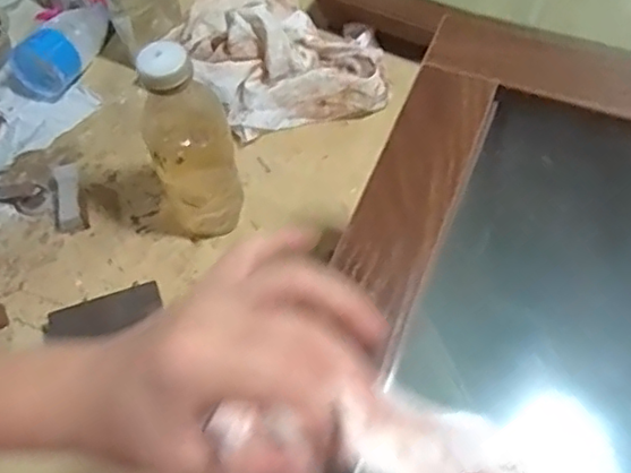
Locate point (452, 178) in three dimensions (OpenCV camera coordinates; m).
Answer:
(0.071, -0.031, 0.356)

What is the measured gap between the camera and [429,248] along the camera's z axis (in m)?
0.33

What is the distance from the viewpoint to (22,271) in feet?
2.14

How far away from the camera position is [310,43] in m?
0.75

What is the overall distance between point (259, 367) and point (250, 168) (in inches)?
18.70

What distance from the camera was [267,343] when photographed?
26.6cm

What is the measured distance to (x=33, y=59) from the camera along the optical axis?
77.1 cm

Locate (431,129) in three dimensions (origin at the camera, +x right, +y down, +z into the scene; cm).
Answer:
(6.3, -5.9, 37.2)

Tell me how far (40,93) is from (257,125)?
28.1 cm

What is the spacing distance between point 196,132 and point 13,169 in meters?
0.28

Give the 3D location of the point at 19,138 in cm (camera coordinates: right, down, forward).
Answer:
(-33.4, -11.0, 75.3)

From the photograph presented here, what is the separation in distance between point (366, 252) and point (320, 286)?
0.186 feet

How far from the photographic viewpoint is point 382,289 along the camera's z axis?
32.2 centimetres

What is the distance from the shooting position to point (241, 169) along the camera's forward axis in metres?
0.71

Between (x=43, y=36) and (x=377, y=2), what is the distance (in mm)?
383

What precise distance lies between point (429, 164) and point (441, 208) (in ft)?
0.10

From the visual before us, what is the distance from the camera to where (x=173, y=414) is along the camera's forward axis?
25.8 centimetres

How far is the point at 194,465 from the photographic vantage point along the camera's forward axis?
0.867ft
